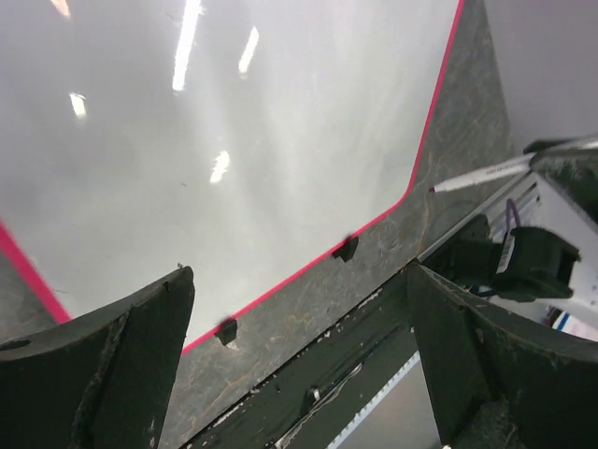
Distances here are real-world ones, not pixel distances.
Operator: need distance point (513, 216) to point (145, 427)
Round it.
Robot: Roughly 68 centimeters in a straight line.
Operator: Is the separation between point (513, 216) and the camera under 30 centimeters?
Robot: No.
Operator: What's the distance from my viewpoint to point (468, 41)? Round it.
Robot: Approximately 57 centimeters.
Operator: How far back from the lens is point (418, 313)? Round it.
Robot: Somewhere near 13 centimeters.
